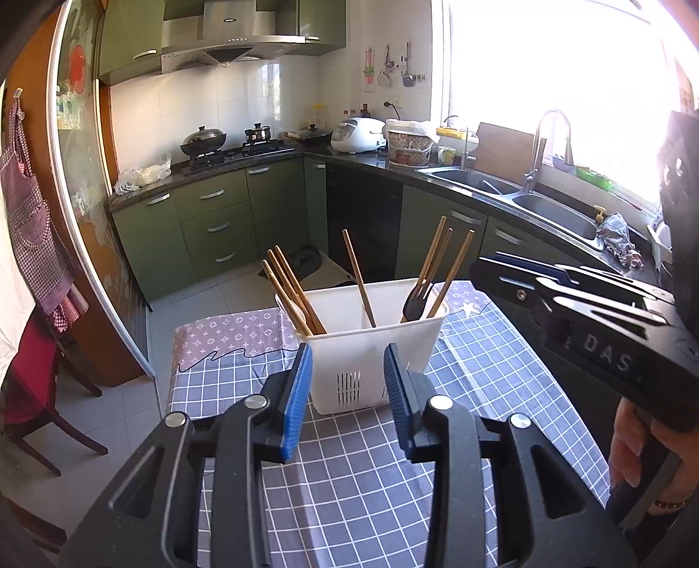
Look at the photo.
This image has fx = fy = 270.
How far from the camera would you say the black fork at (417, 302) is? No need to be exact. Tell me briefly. Somewhere near 28 centimeters.
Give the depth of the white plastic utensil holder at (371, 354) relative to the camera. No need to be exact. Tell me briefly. 25 centimeters, roughly.
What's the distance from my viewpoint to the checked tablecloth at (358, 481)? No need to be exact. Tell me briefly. Somewhere near 25 centimeters.
